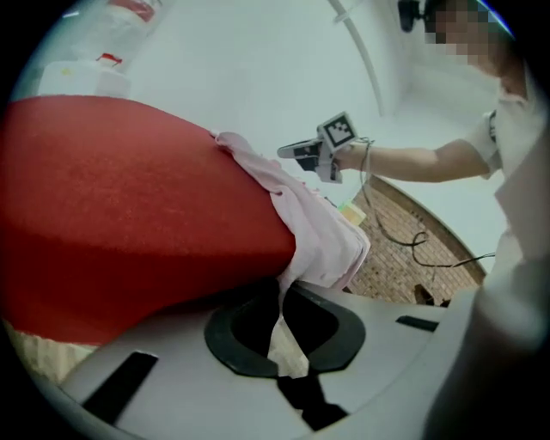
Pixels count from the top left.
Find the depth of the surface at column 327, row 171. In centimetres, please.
29.7 cm
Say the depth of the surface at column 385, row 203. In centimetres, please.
131.7 cm
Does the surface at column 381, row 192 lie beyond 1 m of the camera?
Yes
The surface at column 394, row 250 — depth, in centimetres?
116.0 cm
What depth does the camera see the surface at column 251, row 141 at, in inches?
29.0 in
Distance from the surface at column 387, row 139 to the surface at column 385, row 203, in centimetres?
80.6 cm
